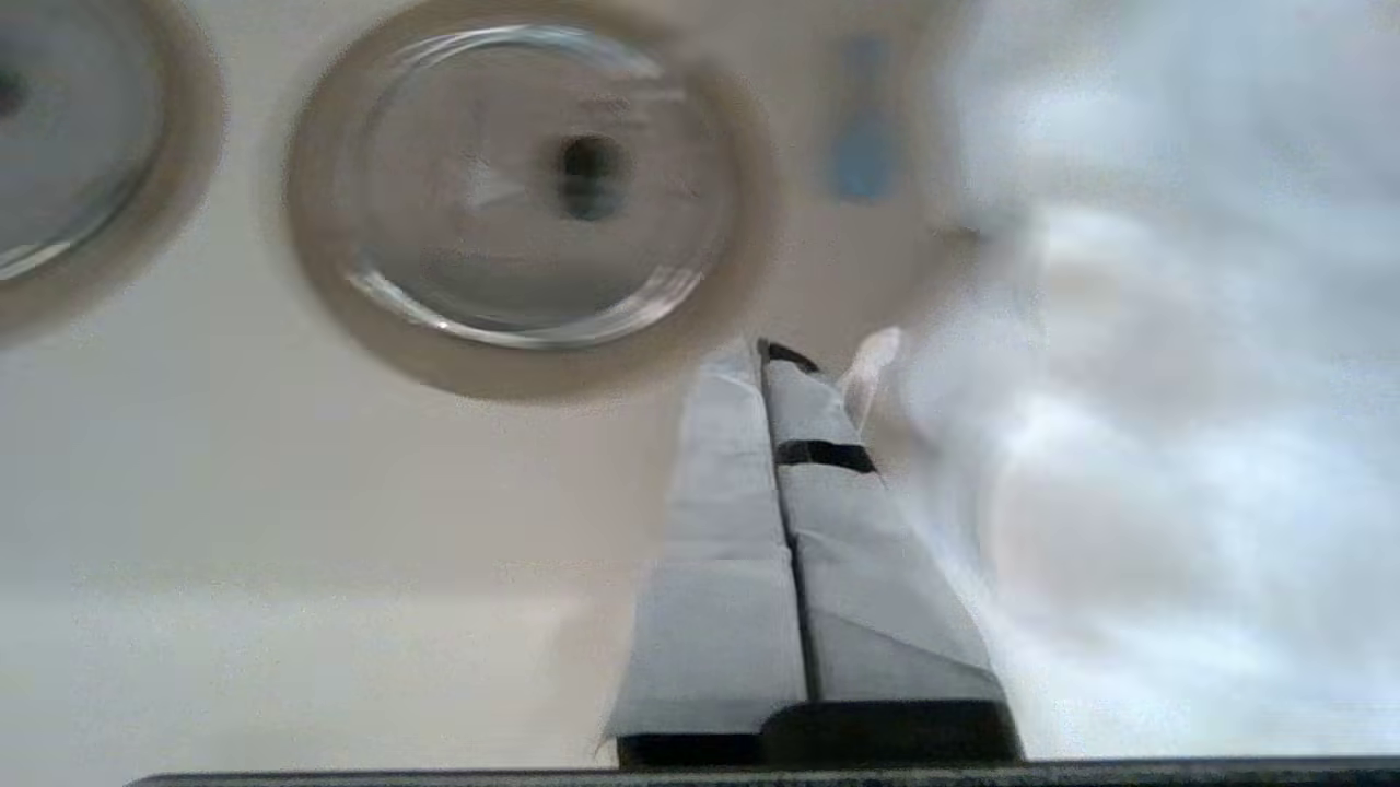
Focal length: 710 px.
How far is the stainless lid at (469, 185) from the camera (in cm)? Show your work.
Physical size: about 27.1 cm
Edges: (314, 191), (737, 176)
Size in the image = sqrt((737 - 314)^2 + (191 - 176)^2) = 423 px
Distance = focal length * physical size / size in the image = 710 * 27.1 / 423 = 45.5 cm
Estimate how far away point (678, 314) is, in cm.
44.9
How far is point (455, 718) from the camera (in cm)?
35.8
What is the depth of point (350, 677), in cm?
35.5
